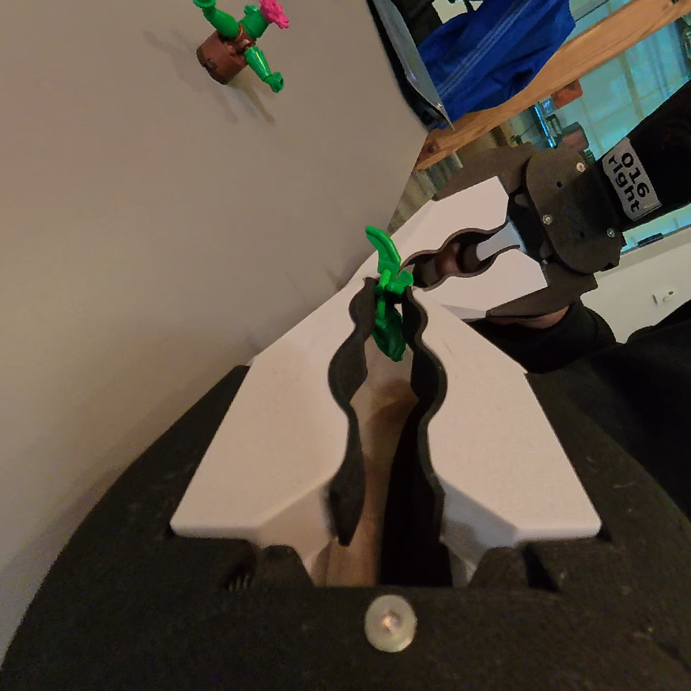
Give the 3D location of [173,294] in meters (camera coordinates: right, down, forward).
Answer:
(-0.048, -0.015, 0.132)

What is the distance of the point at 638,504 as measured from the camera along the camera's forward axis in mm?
63

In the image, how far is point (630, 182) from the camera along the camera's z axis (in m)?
0.202

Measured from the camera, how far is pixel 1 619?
83 millimetres

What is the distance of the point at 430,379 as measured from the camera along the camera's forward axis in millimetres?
98

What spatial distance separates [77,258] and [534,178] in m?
0.204

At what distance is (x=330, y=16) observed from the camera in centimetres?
33.7

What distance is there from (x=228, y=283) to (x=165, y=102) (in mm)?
68

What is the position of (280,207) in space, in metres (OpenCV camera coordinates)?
(-0.026, -0.061, 0.191)

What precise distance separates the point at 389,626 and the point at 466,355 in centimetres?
5.8

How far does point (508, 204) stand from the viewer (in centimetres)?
21.9

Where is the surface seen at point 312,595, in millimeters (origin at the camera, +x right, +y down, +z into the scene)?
(-3, 30, 55)

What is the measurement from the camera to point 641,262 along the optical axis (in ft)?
8.359

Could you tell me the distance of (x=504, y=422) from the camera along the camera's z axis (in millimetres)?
79

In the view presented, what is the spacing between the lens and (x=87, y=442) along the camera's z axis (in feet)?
0.335

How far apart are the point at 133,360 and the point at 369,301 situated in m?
0.062

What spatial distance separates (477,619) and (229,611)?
29 millimetres
